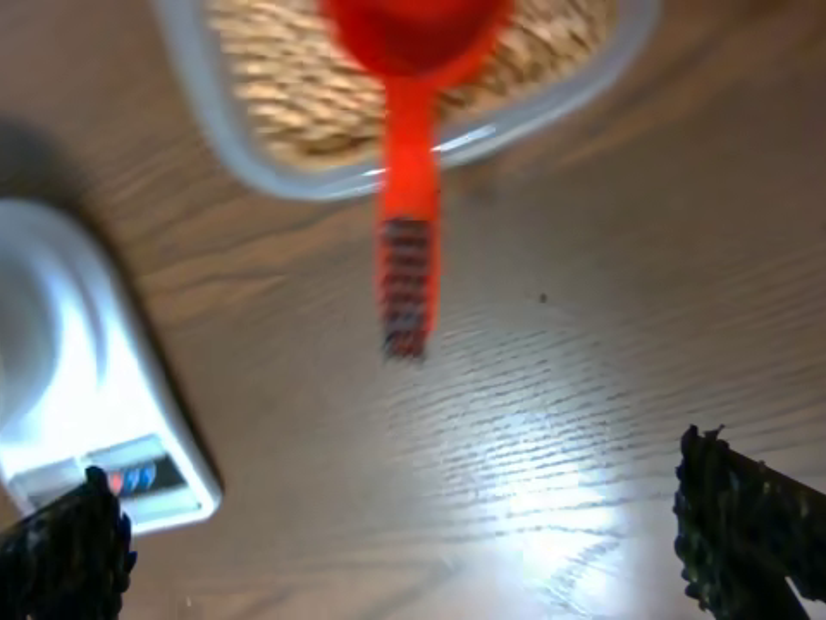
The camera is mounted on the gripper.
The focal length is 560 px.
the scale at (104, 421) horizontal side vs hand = left
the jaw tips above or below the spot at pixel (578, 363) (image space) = below
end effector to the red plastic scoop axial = 5.4 in
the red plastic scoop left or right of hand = right
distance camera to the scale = 13.1 in
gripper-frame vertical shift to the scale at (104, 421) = down: 5.1 in
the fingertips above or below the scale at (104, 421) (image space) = below
